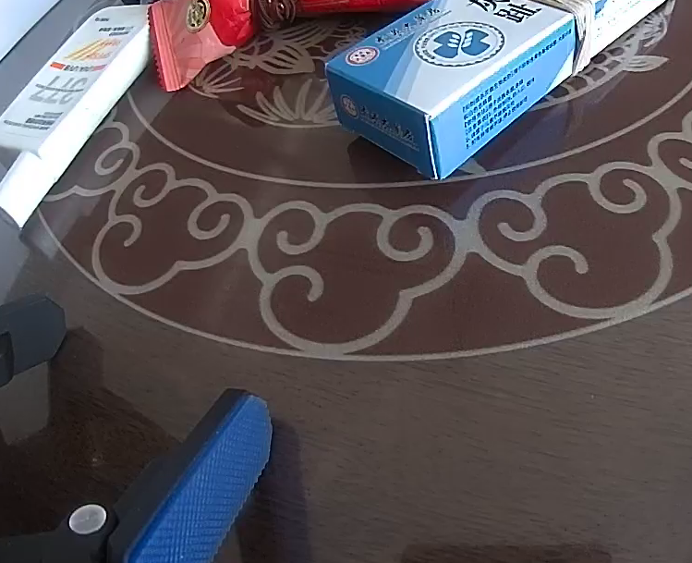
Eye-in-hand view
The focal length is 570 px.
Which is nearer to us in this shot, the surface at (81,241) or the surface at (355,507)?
the surface at (355,507)
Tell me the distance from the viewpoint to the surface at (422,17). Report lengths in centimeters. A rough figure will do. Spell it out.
fifteen centimetres
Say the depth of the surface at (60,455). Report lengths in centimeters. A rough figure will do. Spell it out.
thirteen centimetres
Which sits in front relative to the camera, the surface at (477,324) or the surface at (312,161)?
the surface at (477,324)
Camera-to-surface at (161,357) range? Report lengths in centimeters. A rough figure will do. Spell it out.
fourteen centimetres
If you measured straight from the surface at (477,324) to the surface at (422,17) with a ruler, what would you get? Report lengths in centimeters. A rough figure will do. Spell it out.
nine centimetres
